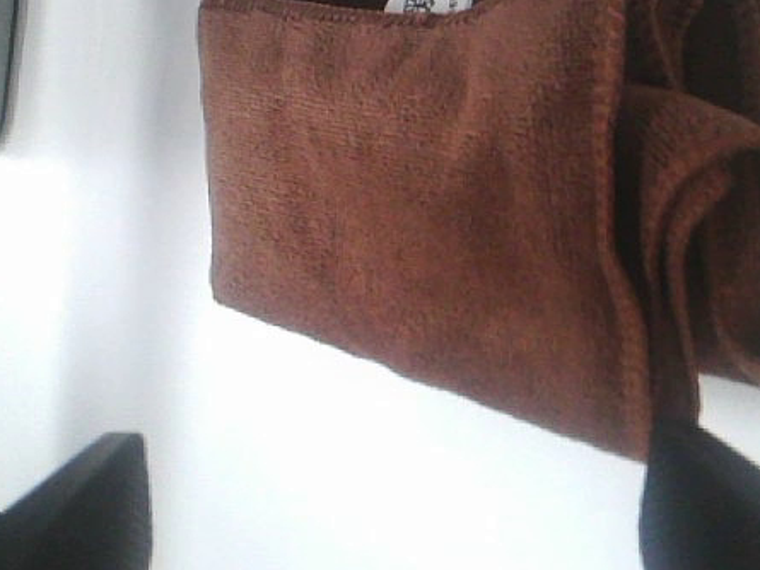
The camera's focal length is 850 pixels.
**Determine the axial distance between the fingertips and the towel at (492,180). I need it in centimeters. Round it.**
6

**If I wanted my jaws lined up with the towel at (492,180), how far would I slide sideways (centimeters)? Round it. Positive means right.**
2

